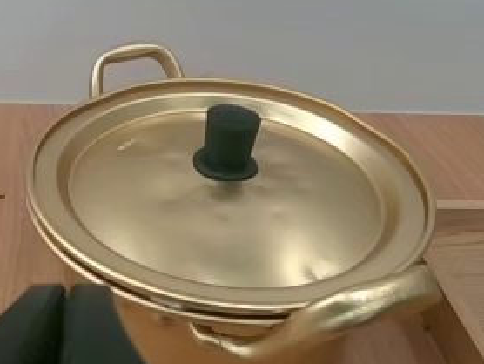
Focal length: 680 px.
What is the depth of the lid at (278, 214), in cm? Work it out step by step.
Actual span ≈ 16.5 cm
Edges: (44, 136), (416, 260)
Span in pixels = √((416 - 44)² + (260 - 136)²) = 392 px
Distance = focal length · actual span / span in pixels = 680 · 16.5 / 392 = 28.6 cm
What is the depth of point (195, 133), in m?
0.318
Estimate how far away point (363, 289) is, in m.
0.202
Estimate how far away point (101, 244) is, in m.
0.253
